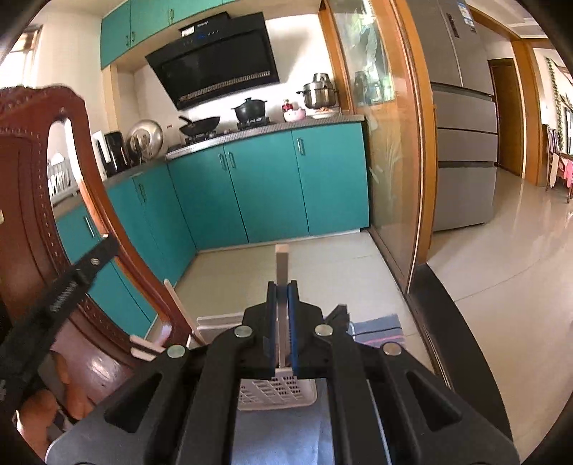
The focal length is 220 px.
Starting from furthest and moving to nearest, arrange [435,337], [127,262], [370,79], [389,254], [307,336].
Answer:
[389,254] → [370,79] → [435,337] → [127,262] → [307,336]

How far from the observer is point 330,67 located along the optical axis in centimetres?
135.0

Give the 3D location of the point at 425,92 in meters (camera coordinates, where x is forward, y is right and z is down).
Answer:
(0.656, 0.617, -0.612)

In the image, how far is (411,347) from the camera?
0.69m

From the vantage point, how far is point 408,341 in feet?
2.37

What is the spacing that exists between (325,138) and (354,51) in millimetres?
618

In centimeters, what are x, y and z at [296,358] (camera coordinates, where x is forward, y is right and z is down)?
(7.2, 0.5, 4.7)

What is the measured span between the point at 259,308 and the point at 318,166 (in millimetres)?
1271

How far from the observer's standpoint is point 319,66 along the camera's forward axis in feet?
4.44

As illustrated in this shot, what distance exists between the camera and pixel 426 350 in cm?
65.7

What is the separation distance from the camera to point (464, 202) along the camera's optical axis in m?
1.13

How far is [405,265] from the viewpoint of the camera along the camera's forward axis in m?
0.92

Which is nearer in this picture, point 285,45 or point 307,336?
point 307,336

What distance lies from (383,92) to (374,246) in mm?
917

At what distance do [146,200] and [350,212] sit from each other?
1.26 metres

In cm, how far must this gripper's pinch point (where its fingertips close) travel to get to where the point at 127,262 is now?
30.2

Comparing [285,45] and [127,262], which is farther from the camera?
[285,45]

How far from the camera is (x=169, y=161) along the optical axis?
1.26m

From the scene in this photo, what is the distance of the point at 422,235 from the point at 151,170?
5.142 feet

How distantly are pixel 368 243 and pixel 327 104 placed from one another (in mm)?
1022

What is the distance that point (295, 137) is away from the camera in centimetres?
119.1

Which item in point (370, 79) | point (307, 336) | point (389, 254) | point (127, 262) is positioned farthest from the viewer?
point (389, 254)

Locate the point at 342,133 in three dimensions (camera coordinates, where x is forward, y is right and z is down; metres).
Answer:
(1.165, 0.348, -0.581)

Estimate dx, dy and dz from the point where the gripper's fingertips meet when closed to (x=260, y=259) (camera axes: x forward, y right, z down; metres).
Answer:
(1.298, -0.150, 0.134)

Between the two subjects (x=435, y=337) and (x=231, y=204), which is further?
(x=231, y=204)

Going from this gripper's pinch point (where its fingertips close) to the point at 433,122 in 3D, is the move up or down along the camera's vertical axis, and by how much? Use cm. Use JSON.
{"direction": "up", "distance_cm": 53.8}

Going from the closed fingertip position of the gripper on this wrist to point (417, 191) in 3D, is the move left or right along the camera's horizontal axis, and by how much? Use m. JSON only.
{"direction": "right", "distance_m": 0.497}
